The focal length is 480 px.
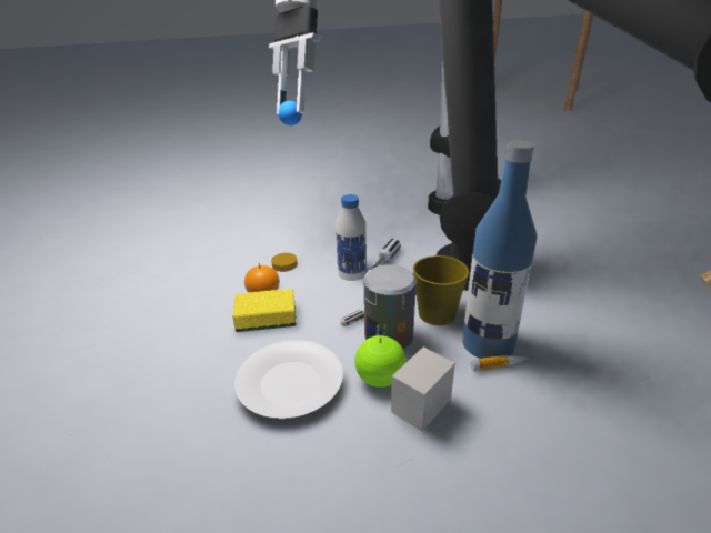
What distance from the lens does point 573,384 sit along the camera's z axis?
63.5 centimetres

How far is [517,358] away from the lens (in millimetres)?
663

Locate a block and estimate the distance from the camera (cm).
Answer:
(422, 388), 55.1 cm

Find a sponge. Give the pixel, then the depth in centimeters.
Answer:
(263, 310), 73.7 centimeters

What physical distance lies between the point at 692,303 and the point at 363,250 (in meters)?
0.550

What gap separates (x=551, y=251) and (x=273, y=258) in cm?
54.2

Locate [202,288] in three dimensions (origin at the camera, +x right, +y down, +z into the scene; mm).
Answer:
(-274, 39, 852)

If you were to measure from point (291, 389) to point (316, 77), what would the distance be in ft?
7.470

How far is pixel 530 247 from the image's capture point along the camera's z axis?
23.12 inches

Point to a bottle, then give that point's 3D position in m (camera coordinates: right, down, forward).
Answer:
[351,240], at (-0.007, -0.045, 0.817)

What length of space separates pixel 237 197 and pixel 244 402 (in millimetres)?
711

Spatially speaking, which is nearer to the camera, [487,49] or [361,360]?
[361,360]

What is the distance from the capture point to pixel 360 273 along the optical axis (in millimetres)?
858

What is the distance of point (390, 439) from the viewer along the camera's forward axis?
0.567 meters

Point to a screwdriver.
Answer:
[388, 251]

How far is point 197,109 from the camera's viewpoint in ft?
6.576

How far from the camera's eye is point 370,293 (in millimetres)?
654

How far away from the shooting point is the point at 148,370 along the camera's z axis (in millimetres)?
676

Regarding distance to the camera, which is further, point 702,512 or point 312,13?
point 312,13

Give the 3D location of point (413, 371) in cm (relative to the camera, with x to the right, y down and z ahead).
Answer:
(7.0, 12.7, 57.4)
